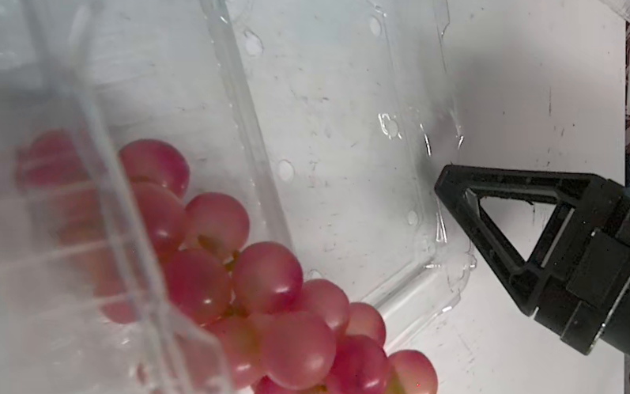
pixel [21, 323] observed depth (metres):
0.159
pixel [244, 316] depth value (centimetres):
15.6
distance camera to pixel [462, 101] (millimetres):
317
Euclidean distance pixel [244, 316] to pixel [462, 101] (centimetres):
21.3
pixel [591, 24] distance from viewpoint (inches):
18.7
